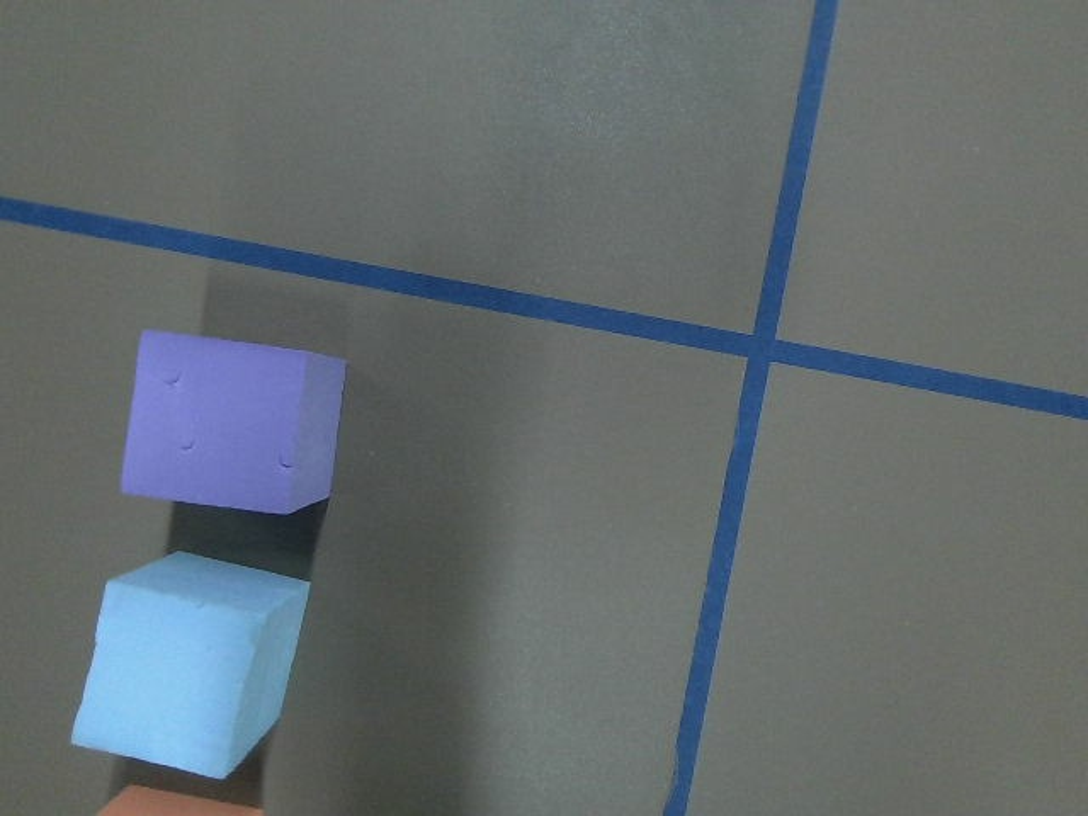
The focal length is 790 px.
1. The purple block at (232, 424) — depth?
The camera is 285 millimetres from the purple block at (232, 424).
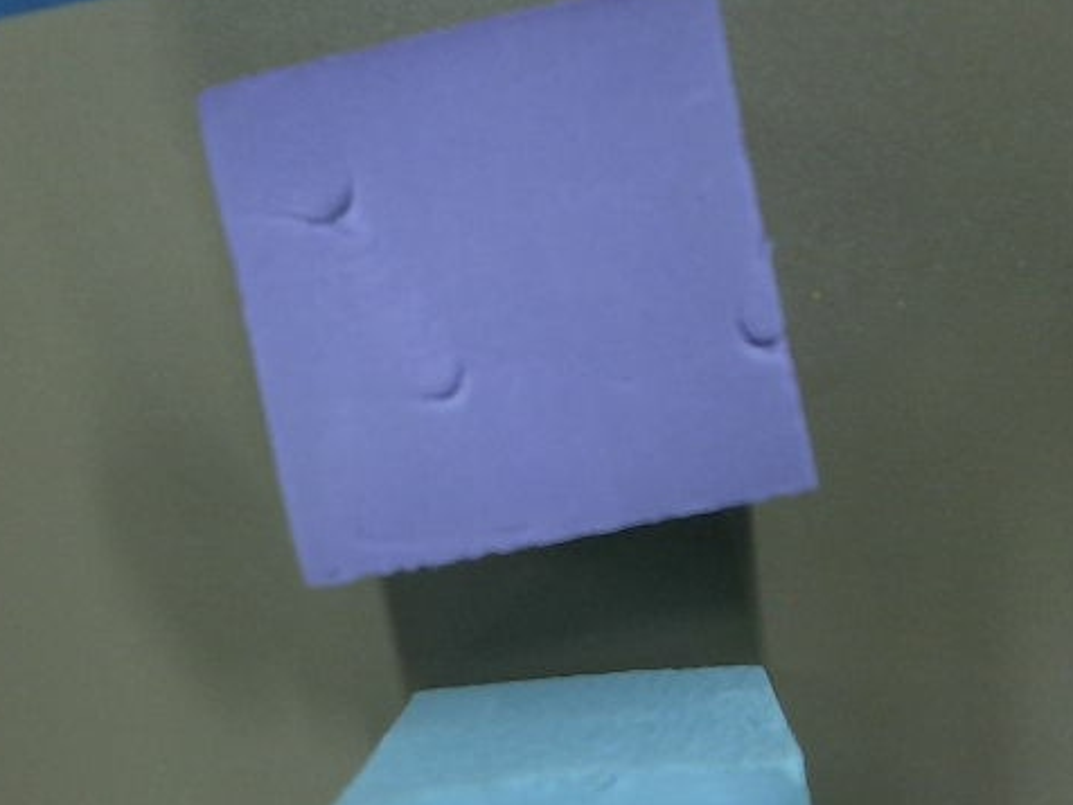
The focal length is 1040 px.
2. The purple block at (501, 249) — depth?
The camera is 119 millimetres from the purple block at (501, 249).
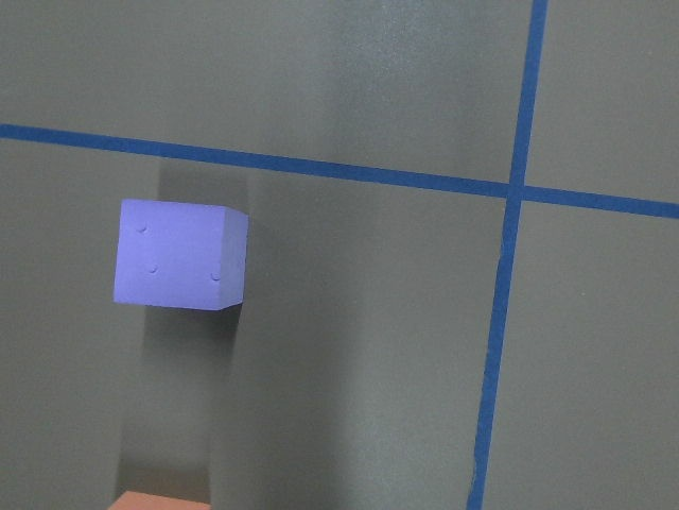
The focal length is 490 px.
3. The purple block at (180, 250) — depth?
The camera is 281 millimetres from the purple block at (180, 250).
